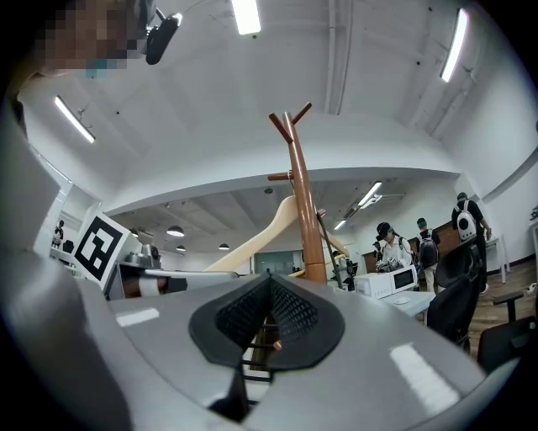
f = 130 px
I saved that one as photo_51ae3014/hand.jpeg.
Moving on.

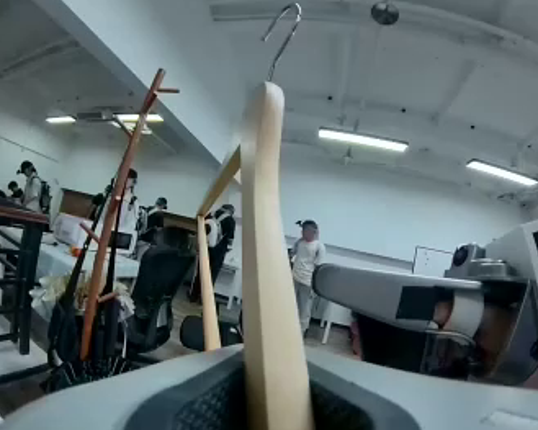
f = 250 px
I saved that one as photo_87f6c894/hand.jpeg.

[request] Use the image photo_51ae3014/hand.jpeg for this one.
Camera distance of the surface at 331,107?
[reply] 5.1 ft.
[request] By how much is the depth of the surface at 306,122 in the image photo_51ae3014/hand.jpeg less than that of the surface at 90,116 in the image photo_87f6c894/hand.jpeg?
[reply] 7.1 ft.
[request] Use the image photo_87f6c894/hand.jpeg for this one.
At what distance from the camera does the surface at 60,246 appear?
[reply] 5.3 ft.
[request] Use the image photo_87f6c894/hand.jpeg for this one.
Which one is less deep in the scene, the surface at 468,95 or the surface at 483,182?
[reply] The surface at 468,95.
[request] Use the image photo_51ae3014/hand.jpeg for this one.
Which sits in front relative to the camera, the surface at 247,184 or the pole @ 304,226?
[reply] The pole @ 304,226.
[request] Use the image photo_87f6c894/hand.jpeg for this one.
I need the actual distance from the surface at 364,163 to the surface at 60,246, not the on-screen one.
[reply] 14.8 ft.
